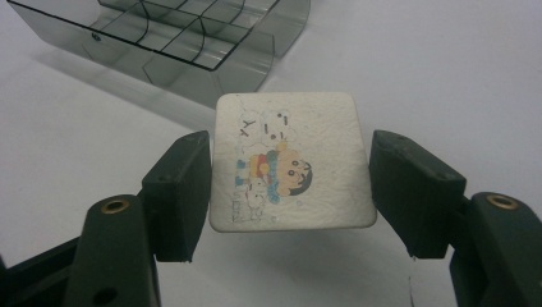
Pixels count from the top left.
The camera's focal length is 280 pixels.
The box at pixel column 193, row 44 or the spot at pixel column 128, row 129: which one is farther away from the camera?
The box at pixel column 193, row 44
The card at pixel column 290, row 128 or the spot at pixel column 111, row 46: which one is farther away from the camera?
The spot at pixel column 111, row 46
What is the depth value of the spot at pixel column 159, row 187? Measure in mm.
Approximately 66 mm
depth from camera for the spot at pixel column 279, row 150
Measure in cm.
Approximately 9.7 cm
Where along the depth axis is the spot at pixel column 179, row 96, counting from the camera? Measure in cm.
Approximately 19.5 cm
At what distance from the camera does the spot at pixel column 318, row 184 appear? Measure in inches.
Approximately 3.6 in
